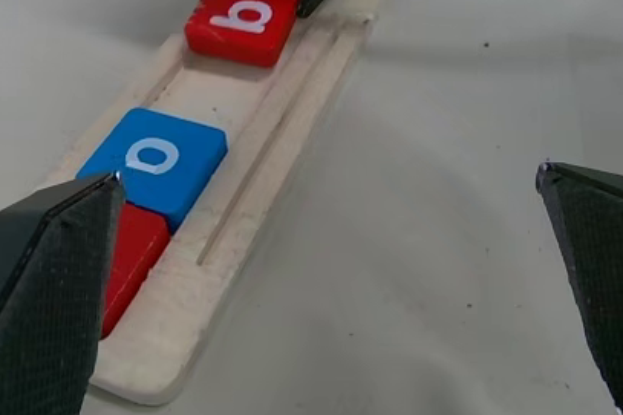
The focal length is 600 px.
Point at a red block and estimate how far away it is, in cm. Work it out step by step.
Position in the image: (242, 20)
Edges: (197, 8), (291, 27)
Span in pixels = √((291 - 197)² + (27 - 8)²) = 96 px
Real span ≈ 3.3 cm
Distance from the camera = focal length × real span / span in pixels = 600 × 3.3 / 96 = 20.6 cm
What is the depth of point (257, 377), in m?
0.135
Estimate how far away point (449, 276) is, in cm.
14.9
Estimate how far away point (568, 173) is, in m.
0.097
